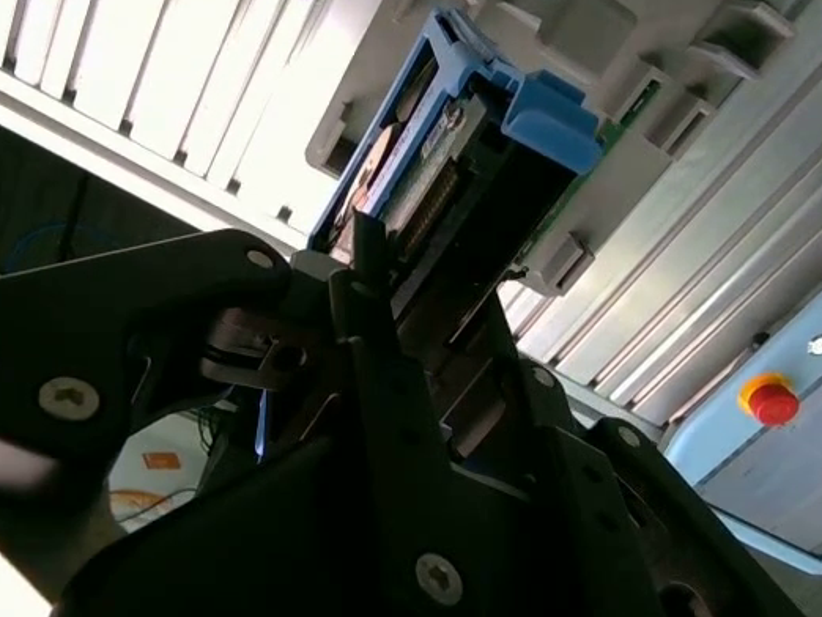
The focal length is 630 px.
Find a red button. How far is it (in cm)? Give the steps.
Pixel: (773, 403)
Edges: (758, 389), (789, 421)
Size in pixels = √((789 - 758)² + (421 - 389)²) = 45 px
True size ≈ 2.9 cm
Depth = focal length · true size / size in pixels = 630 · 2.9 / 45 = 40.6 cm
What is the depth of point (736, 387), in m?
0.445
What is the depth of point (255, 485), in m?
0.075
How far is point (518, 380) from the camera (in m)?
0.122
